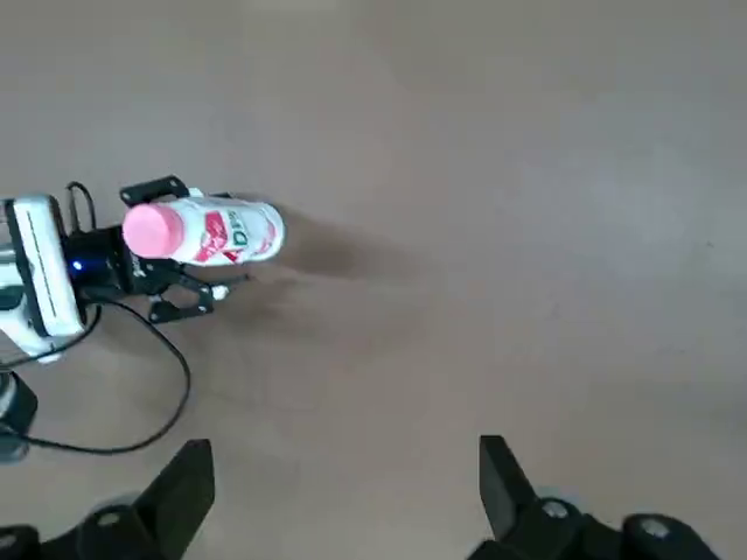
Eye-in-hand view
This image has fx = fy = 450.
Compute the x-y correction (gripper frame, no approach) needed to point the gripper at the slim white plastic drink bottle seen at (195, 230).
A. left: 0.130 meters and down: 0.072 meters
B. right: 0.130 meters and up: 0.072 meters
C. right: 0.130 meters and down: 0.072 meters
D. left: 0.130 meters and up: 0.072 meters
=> D
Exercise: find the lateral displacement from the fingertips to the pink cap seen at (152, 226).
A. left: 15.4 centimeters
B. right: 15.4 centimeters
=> A
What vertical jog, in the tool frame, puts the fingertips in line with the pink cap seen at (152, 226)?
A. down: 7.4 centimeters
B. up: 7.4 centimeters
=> B
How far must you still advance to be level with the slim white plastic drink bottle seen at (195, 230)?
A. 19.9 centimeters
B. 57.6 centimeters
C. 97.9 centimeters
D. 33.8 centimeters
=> A
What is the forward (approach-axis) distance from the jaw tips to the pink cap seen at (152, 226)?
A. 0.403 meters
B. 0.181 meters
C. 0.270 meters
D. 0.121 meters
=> B
